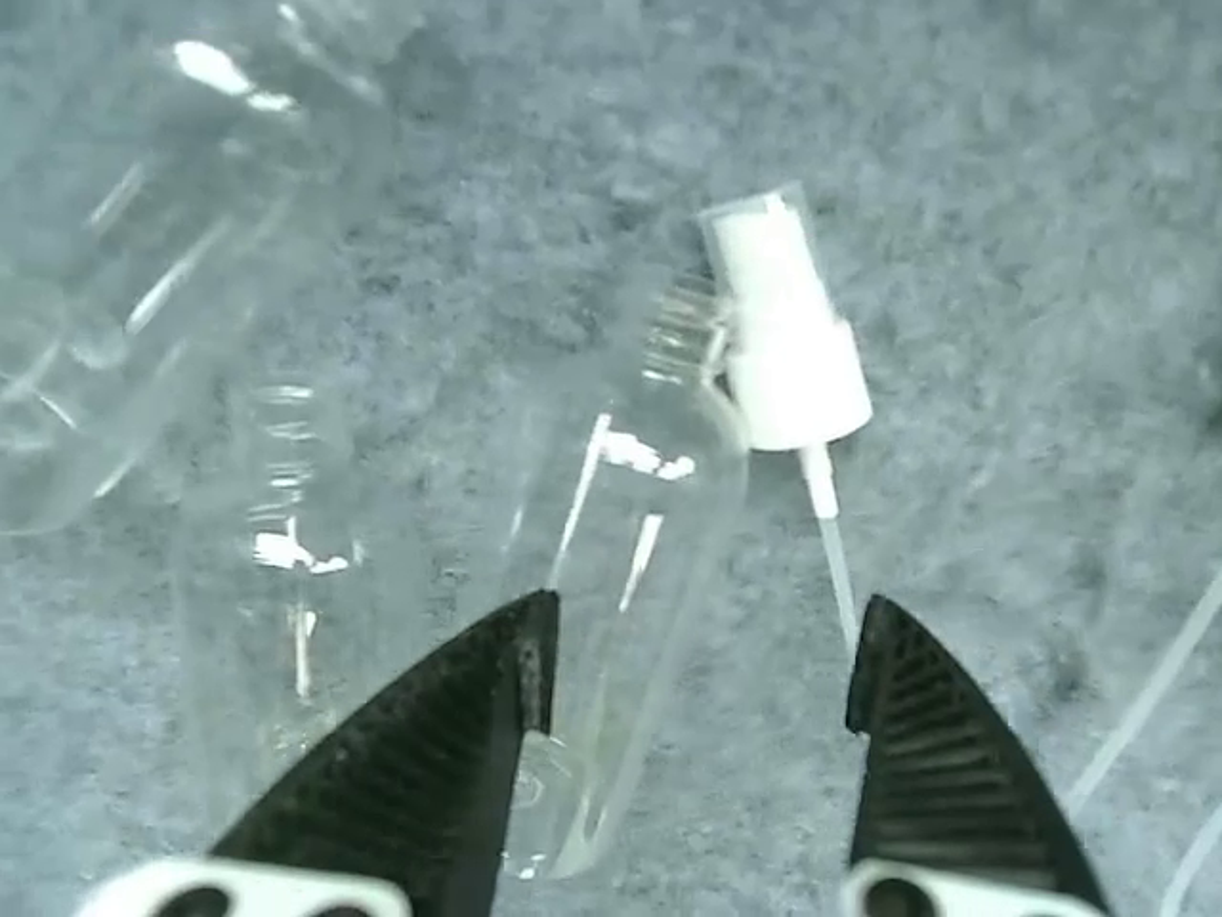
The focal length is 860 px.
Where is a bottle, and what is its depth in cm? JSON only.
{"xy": [621, 526], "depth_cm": 17.2}
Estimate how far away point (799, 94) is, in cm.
14.2
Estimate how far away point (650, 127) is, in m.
0.14
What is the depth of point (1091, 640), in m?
0.18
